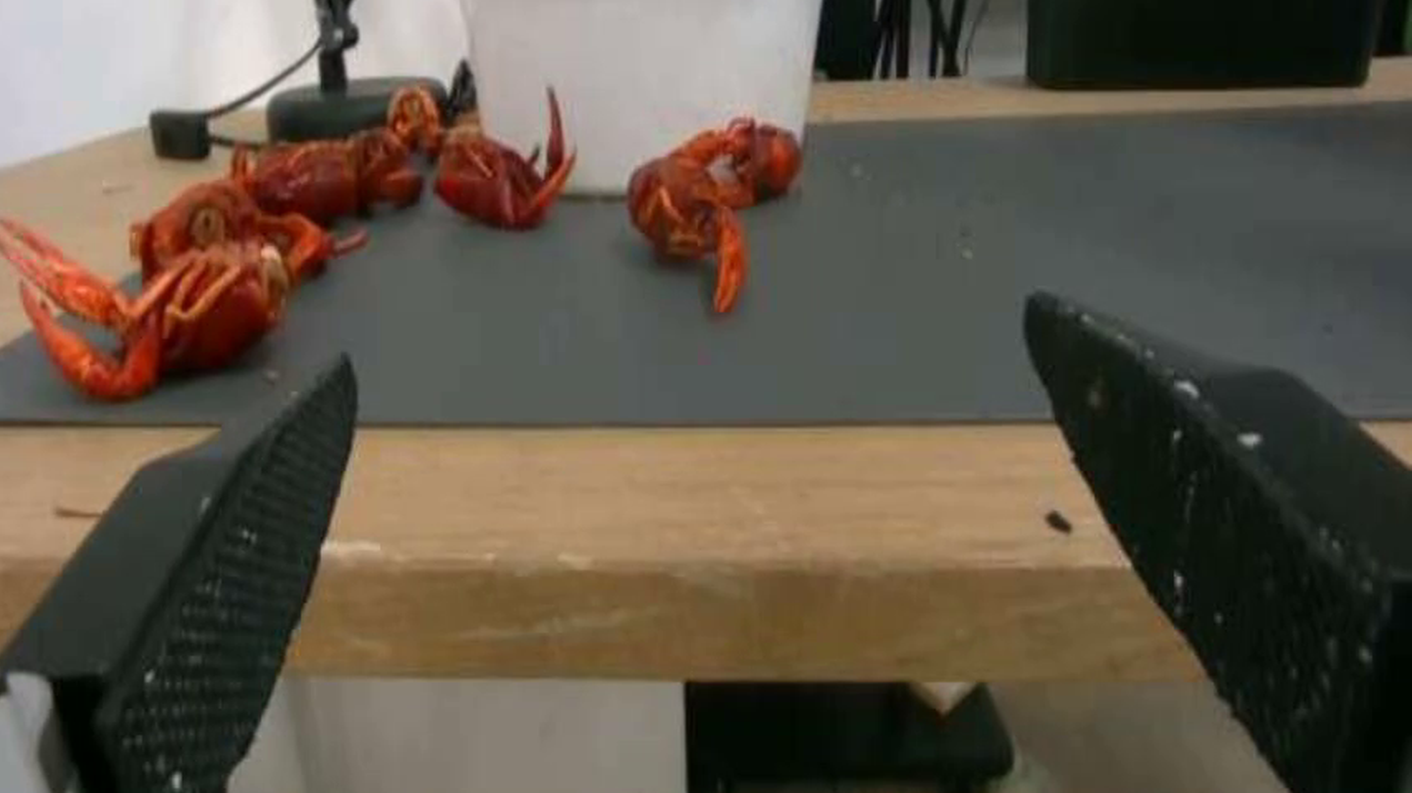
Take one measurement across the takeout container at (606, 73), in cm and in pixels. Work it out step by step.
Physical size ≈ 18.0 cm
Endpoints: (476, 81), (813, 61)
Size in pixels = √((813 − 476)² + (81 − 61)²) = 338 px
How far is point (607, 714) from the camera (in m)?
0.99
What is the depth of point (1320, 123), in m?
0.51
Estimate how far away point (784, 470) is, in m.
0.19
